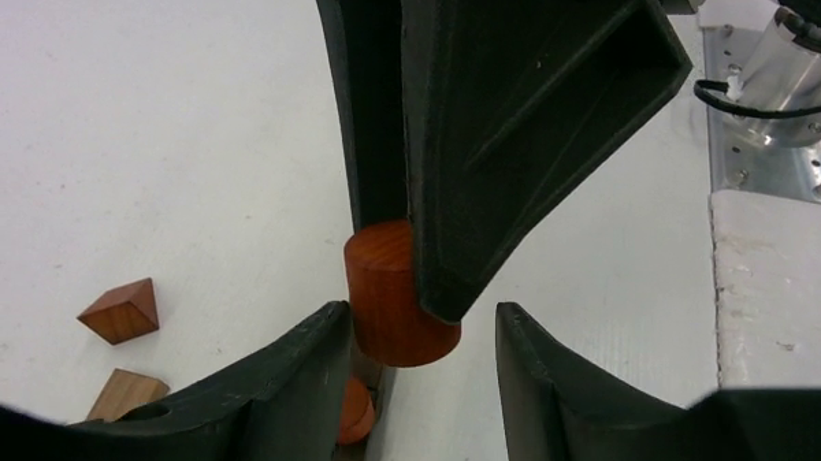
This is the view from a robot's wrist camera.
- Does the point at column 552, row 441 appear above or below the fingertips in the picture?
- Below
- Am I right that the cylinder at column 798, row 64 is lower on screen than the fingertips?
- No
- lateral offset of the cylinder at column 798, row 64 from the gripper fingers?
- Right: 0.279 m
